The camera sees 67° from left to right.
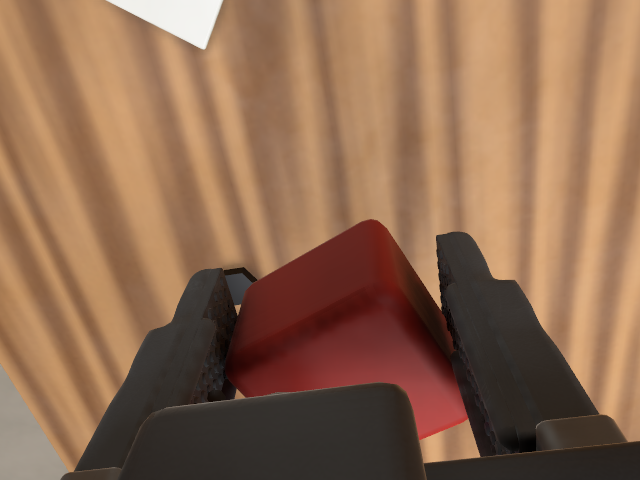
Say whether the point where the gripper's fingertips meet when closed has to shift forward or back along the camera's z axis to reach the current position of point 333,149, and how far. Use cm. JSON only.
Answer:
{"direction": "forward", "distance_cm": 17.3}

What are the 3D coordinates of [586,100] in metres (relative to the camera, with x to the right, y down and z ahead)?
(0.171, -0.089, 0.311)

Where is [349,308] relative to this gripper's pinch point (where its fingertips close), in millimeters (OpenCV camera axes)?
(3, 2, -37)

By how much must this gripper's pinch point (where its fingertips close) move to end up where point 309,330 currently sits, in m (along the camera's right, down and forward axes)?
(-0.007, 0.008, -0.034)

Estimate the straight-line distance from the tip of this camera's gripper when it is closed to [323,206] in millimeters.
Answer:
196

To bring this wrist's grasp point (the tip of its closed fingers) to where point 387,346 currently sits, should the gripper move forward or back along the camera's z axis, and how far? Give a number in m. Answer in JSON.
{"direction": "back", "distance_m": 0.034}

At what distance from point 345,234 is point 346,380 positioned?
45 millimetres

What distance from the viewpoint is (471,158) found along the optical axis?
0.331m

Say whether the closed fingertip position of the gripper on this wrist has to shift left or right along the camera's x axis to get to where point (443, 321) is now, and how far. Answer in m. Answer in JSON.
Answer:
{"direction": "right", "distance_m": 0.036}

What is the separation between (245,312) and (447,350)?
0.199ft

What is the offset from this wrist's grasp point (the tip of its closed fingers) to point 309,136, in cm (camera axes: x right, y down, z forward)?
(-1.2, -8.5, 16.9)

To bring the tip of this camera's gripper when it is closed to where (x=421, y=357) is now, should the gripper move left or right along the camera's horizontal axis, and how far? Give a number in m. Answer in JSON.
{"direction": "right", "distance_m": 0.022}

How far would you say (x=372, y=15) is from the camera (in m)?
0.291

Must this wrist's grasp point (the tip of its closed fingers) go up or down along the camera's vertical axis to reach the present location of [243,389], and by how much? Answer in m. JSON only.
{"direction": "down", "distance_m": 0.025}

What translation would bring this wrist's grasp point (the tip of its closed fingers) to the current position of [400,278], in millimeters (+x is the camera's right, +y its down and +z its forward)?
(17, -5, -29)

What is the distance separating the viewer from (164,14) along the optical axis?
0.951 ft

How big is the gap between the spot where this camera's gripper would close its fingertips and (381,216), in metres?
0.202

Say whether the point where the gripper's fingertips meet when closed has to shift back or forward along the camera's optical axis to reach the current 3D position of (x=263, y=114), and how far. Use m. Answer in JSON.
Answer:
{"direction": "forward", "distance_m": 0.163}

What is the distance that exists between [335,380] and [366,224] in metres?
0.048

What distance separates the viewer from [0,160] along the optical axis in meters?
0.339
